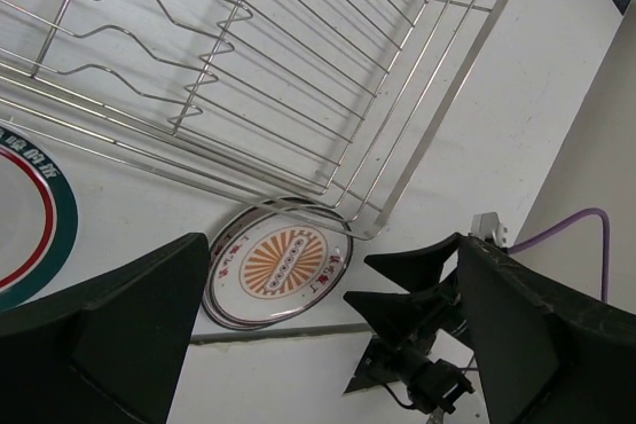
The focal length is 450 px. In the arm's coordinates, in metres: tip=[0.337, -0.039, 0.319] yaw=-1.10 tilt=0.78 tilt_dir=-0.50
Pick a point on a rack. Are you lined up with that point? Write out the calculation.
Rack: pixel (252, 59)
Going straight down, the gripper lands at: (101, 78)
Offset right in the image: about 0.136 m
Offset up in the image: about -0.001 m
Image right, in the arm's axes = (cos(yaw), sin(yaw)) = (cos(-1.10), sin(-1.10)) = (0.454, -0.891)
Image up, in the arm's axes = (-sin(yaw), cos(yaw)) = (0.891, 0.454)
Move = offset right * image right + offset up * image up = 0.136 * (0.454, -0.891) + (-0.001) * (0.891, 0.454) = (0.061, -0.122) m
Target = tip + move = (0.337, -0.039) + (0.061, -0.122) = (0.398, -0.161) m
Length of the move = sqrt(0.061^2 + (-0.122)^2) = 0.136 m
Lined up (within 0.02 m)? 0.136 >= 0.02, so no
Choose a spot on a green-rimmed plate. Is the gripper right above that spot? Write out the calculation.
Green-rimmed plate: pixel (32, 210)
Going straight down, the gripper lands at: (101, 78)
Offset right in the image: about -0.075 m
Offset up in the image: about -0.097 m
Image right, in the arm's axes = (cos(yaw), sin(yaw)) = (cos(-1.10), sin(-1.10)) = (0.454, -0.891)
Image up, in the arm's axes = (-sin(yaw), cos(yaw)) = (0.891, 0.454)
Move = offset right * image right + offset up * image up = -0.075 * (0.454, -0.891) + (-0.097) * (0.891, 0.454) = (-0.120, 0.023) m
Target = tip + move = (0.337, -0.039) + (-0.120, 0.023) = (0.217, -0.016) m
Length of the move = sqrt((-0.120)^2 + 0.023^2) = 0.122 m
Lined up (within 0.02 m)? 0.122 >= 0.02, so no
